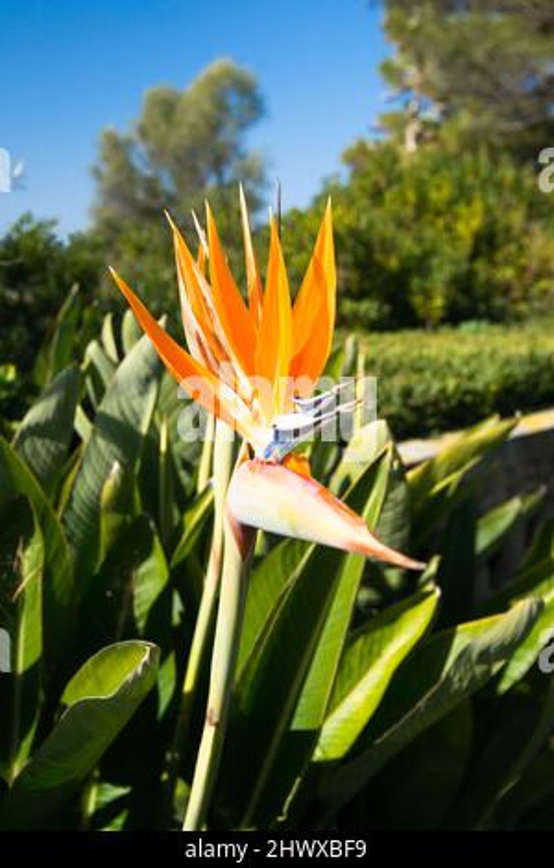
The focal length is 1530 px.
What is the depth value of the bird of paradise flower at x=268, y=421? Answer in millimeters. I'd estimate 1070 mm.
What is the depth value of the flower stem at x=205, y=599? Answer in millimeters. I'd estimate 1300 mm.
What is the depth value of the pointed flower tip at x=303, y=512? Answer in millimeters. I'd estimate 978 mm.
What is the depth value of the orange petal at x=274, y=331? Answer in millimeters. I'd estimate 1076 mm.
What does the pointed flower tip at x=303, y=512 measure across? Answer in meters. It's about 0.038 m across.
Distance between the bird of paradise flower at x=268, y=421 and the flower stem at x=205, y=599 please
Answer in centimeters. 27.9 cm
